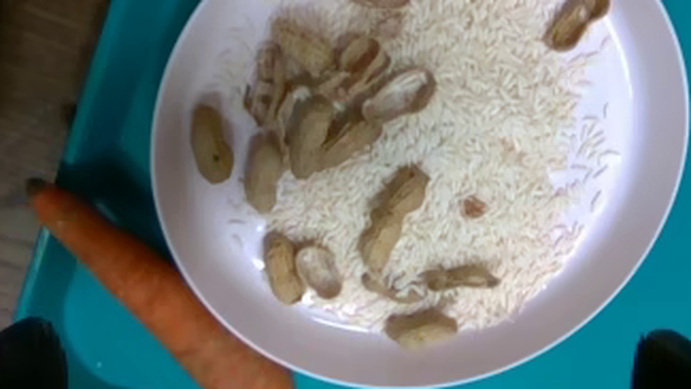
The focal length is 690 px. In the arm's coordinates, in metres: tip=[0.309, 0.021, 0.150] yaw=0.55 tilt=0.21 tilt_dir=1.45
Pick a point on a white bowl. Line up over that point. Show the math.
White bowl: pixel (345, 356)
Where the gripper would land: (293, 91)
Gap right in the image: about 0.018 m
Gap up in the image: about -0.105 m
Image right, in the arm's axes = (cos(yaw), sin(yaw)) = (cos(0.55), sin(0.55)) = (0.853, 0.523)
Image up, in the arm's axes = (-sin(yaw), cos(yaw)) = (-0.523, 0.853)
Move = gap right * image right + gap up * image up = 0.018 * (0.853, 0.523) + (-0.105) * (-0.523, 0.853) = (0.070, -0.080) m
Goal = tip + move = (0.309, 0.021) + (0.070, -0.080) = (0.379, -0.059) m
Length of the move = sqrt(0.070^2 + (-0.080)^2) = 0.106 m
Lined up before the move (within 0.02 m)? 0.106 >= 0.02, so no
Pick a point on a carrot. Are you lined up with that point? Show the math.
Carrot: pixel (247, 383)
Where the gripper would land: (293, 91)
Gap right in the image: about -0.018 m
Gap up in the image: about -0.105 m
Image right, in the arm's axes = (cos(yaw), sin(yaw)) = (cos(0.55), sin(0.55)) = (0.853, 0.523)
Image up, in the arm's axes = (-sin(yaw), cos(yaw)) = (-0.523, 0.853)
Move = gap right * image right + gap up * image up = -0.018 * (0.853, 0.523) + (-0.105) * (-0.523, 0.853) = (0.040, -0.099) m
Goal = tip + move = (0.309, 0.021) + (0.040, -0.099) = (0.349, -0.078) m
Length of the move = sqrt(0.040^2 + (-0.099)^2) = 0.107 m
Lined up (within 0.02 m)? 0.107 >= 0.02, so no
